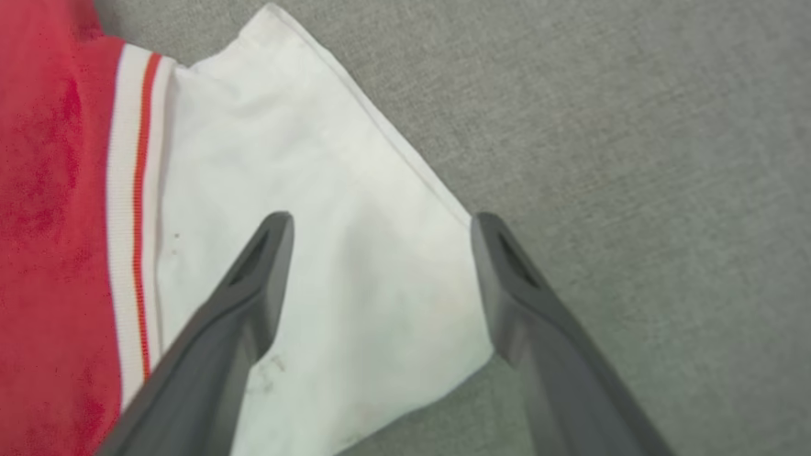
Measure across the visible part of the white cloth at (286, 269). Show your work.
Physical size ≈ 13.9 cm
Edges: (173, 72), (378, 429)
Size in the image = √((378 - 173)² + (429 - 72)²) = 412 px
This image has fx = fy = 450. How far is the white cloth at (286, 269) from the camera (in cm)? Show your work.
Distance = focal length · physical size / size in the image = 450 · 13.9 / 412 = 15.2 cm
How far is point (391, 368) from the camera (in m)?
0.133
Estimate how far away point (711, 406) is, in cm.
11.9
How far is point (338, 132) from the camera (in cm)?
15.1
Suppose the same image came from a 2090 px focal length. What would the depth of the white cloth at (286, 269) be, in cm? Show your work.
Distance = focal length · physical size / size in the image = 2090 · 13.9 / 412 = 70.5 cm
